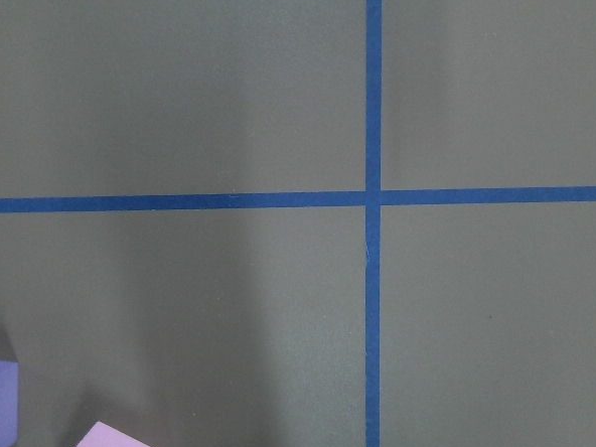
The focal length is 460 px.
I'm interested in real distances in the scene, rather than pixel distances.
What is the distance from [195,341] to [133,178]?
12.2cm

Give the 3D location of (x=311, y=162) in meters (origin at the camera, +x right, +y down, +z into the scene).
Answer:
(0.009, -0.041, 0.314)

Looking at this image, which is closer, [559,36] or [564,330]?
[559,36]

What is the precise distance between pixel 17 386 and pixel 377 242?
0.278 m

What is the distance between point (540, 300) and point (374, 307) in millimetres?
116

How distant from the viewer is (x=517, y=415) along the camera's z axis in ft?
1.096

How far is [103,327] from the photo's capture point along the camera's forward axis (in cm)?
33.1

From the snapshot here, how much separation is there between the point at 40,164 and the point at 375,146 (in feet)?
0.744

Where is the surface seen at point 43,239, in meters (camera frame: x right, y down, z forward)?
(-0.176, 0.011, 0.323)

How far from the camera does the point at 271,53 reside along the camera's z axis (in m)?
0.305

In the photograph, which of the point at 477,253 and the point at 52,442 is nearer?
the point at 477,253

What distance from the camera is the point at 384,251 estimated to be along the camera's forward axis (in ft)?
1.052

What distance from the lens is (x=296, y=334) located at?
0.329 meters

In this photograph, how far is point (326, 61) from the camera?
1.002ft

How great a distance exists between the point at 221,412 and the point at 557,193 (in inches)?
11.05

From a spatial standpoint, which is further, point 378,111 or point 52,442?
point 52,442

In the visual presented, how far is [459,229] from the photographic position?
1.043ft

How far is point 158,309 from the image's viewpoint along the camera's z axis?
1.077 ft

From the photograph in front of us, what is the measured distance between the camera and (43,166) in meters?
0.317

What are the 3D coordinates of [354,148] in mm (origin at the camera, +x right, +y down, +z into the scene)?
(38, -51, 312)

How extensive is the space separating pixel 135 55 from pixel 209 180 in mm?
95
